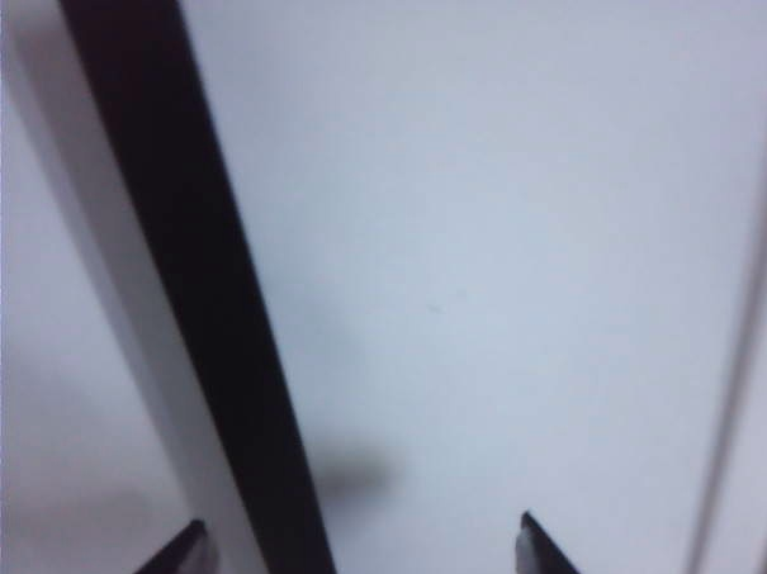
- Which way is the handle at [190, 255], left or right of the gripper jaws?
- Left, that's it.
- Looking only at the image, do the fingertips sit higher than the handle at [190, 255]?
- No.
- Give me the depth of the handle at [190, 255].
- About 99 millimeters.
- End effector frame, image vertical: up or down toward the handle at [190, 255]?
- That's a move up.
